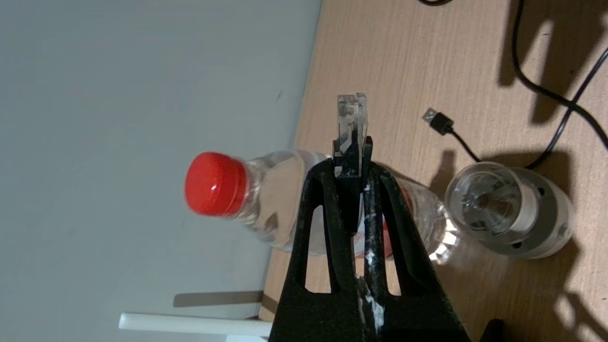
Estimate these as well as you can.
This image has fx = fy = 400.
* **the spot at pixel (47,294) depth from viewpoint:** 14 inches
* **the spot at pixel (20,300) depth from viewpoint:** 13 inches
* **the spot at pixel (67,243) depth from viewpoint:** 14 inches
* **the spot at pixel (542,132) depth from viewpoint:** 11 inches
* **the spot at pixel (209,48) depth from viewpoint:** 17 inches
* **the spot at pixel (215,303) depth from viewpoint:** 18 inches
